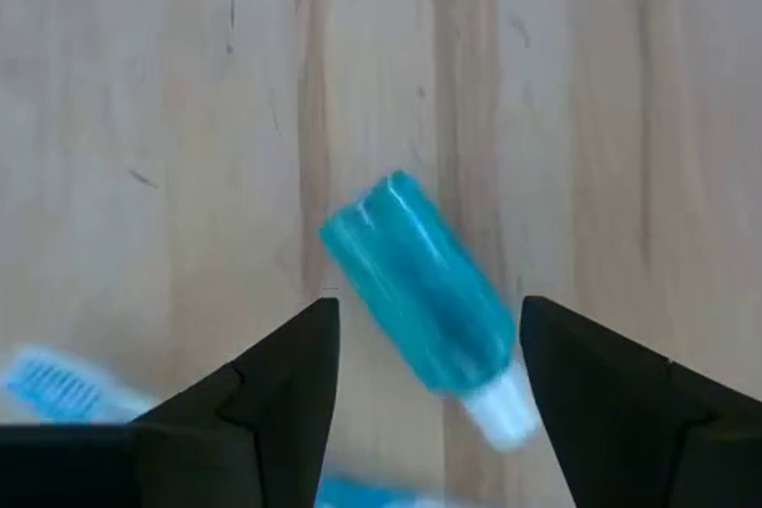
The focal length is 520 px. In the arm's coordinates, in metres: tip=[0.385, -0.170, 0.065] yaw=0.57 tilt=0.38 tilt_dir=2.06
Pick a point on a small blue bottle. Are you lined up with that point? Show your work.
Small blue bottle: at (428, 303)
Spot straight below the gripper: (409, 293)
Error right in the image ≈ 0.005 m
Error up in the image ≈ -0.003 m
Image right, in the arm's axes = (cos(yaw), sin(yaw)) = (cos(0.57), sin(0.57)) = (0.842, 0.540)
Image up, in the arm's axes = (-sin(yaw), cos(yaw)) = (-0.540, 0.842)
Move = error right · image right + error up · image up = 0.005 · (0.842, 0.540) + (-0.003) · (-0.540, 0.842) = (0.006, 0.000) m
Goal = tip + move = (0.385, -0.170) + (0.006, 0.000) = (0.391, -0.170) m
Length of the move = √(0.006² + 0.000²) = 0.006 m
Lined up (within 0.02 m)? 0.006 < 0.02, so yes
